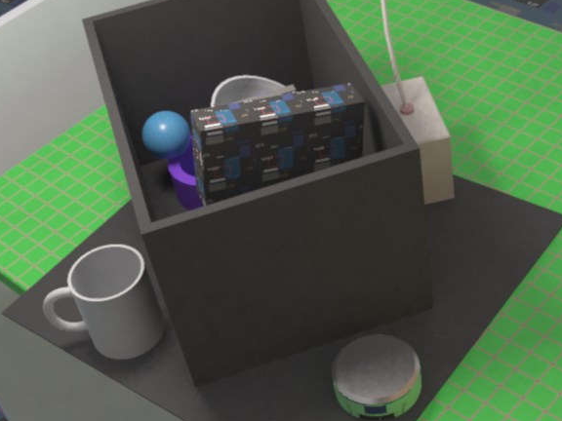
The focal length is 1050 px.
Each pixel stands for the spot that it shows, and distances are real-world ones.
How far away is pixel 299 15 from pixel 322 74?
78 mm

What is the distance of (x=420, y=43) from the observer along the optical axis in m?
1.444

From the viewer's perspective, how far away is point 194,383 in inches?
41.73

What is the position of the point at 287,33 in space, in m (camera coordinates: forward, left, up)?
(1.268, -0.008, 0.214)

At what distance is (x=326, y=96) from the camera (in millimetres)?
1016

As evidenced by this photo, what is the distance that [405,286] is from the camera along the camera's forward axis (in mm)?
1055

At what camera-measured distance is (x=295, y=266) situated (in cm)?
99.4

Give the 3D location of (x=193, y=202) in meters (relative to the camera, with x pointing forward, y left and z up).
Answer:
(1.238, 0.103, 0.010)

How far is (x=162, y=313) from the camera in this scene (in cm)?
113.4

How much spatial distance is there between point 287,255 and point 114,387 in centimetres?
98.8

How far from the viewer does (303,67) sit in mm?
1306

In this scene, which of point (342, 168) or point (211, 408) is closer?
point (342, 168)

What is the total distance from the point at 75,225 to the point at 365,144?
0.384 meters

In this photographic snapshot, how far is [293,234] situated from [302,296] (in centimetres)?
8.5

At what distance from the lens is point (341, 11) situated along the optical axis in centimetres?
153.3

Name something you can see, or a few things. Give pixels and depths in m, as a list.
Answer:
- mug [116,316]: 1.062 m
- ball [166,134]: 1.218 m
- can [377,377]: 0.993 m
- box [274,139]: 1.000 m
